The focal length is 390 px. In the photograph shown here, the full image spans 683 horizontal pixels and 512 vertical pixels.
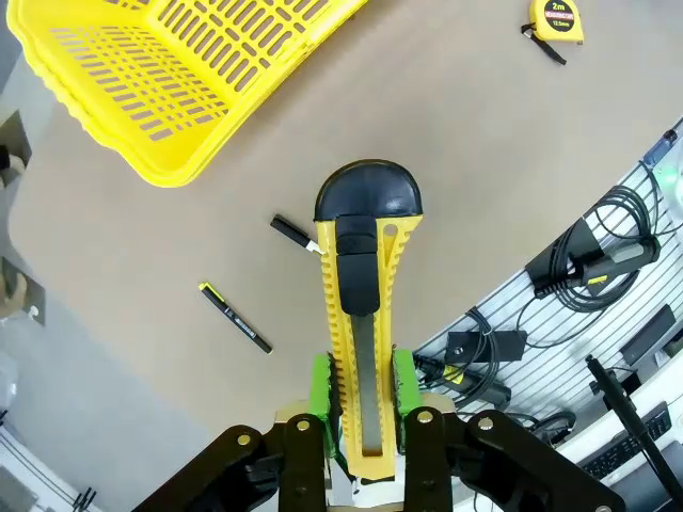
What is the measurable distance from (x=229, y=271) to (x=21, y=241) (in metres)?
0.397

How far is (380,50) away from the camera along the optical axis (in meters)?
0.371

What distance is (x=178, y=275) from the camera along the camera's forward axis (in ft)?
1.591

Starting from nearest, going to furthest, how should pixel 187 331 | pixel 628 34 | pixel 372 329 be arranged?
pixel 372 329 < pixel 628 34 < pixel 187 331

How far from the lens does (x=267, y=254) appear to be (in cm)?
46.6

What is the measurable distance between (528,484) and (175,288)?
1.633ft

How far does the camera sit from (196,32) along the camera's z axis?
1.213ft

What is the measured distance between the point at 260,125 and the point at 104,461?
2398 millimetres

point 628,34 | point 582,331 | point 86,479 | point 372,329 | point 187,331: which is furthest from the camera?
point 86,479

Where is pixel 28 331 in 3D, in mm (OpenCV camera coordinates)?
(-1573, 365, 1477)

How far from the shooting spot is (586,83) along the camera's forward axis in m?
0.359

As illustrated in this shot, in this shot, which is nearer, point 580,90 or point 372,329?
point 372,329

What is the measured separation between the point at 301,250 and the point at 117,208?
0.258 m

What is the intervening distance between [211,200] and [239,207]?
0.036 m

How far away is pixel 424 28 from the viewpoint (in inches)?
14.08

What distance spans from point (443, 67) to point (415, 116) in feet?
0.210

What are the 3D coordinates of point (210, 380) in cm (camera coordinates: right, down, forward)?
(-19.6, 18.4, 54.7)

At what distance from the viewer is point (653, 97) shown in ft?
1.148

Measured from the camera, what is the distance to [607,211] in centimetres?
54.7

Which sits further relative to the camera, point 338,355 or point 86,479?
point 86,479

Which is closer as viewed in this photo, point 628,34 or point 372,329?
point 372,329

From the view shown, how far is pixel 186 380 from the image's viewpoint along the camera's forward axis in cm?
55.1

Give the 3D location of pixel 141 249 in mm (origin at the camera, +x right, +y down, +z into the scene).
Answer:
(-267, -13, 475)
